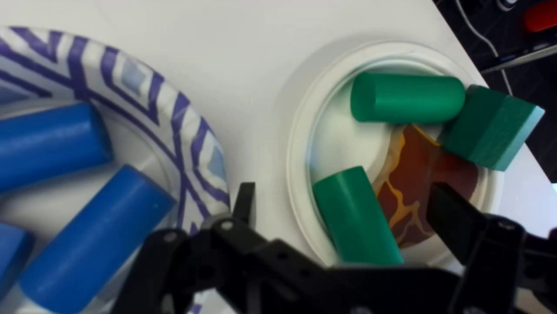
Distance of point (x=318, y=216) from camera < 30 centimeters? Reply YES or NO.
YES
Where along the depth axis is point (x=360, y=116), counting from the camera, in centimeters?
18.9 centimeters
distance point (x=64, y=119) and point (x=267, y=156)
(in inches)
3.8 inches
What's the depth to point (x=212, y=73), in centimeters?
17.5 centimeters
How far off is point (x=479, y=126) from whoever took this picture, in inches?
7.3 inches
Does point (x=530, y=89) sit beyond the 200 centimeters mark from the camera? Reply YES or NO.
NO
